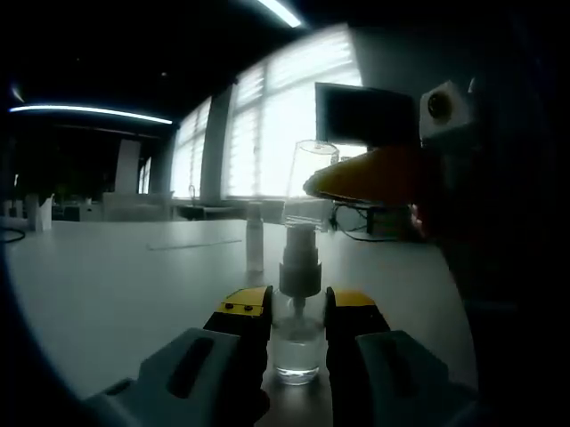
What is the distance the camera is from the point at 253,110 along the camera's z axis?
2.02 meters

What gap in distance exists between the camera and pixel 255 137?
1.97 metres

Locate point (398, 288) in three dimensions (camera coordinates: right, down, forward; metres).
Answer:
(0.153, 0.118, 0.218)

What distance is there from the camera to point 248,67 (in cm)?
216.4

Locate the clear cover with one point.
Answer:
(310, 171)

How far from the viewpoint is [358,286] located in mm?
247

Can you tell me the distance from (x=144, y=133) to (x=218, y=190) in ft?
11.82

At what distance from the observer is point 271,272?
1.026ft

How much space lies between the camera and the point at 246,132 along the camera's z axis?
207.3 centimetres

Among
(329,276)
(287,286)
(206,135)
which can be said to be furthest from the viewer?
(206,135)

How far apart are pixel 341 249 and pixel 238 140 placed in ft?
6.74

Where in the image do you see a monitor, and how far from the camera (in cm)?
[365, 114], 86.6 cm

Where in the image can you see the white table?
(134, 285)

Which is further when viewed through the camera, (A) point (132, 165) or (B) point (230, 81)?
(A) point (132, 165)

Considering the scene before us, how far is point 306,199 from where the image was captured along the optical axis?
0.286 ft

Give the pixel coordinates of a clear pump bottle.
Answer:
(297,349)

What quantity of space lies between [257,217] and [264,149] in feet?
5.52

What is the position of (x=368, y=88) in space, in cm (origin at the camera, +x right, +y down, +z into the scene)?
(43.8, -66.2, 85.8)

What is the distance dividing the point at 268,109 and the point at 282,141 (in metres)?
0.49

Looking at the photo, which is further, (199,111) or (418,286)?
(199,111)

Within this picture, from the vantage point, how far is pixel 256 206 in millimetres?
315
